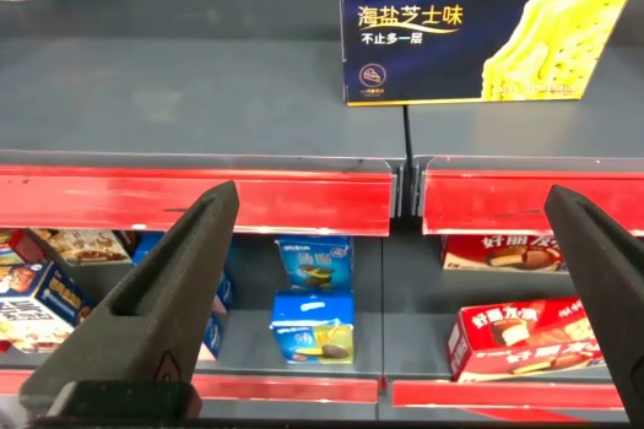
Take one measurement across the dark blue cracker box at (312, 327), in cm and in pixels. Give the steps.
True span ≈ 9.3 cm
Edge pixels: (271, 327), (352, 327)
Span in pixels = 352 - 271 = 81 px
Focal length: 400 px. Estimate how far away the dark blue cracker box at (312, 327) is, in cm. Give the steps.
Distance from the camera = focal length · true span / span in pixels = 400 · 9.3 / 81 = 45.9 cm
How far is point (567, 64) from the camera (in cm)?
24.3
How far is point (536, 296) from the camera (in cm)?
61.4
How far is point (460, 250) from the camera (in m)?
0.619
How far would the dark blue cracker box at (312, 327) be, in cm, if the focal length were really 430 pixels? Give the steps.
Distance from the camera = focal length · true span / span in pixels = 430 · 9.3 / 81 = 49.4 cm
